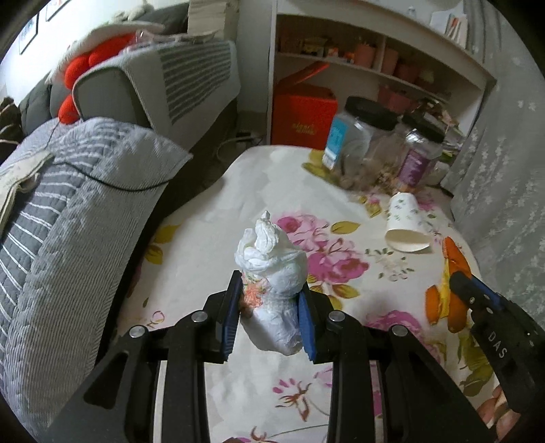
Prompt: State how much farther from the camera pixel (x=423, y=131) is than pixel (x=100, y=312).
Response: 0.092 m.

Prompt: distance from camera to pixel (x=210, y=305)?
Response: 0.088 m.

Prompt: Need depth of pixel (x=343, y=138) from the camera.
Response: 0.311 m.

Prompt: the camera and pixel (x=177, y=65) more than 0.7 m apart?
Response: Nope.

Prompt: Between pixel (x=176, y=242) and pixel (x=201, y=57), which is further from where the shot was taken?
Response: Pixel (x=201, y=57).

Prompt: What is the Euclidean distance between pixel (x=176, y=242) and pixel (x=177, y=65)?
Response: 0.438 m.

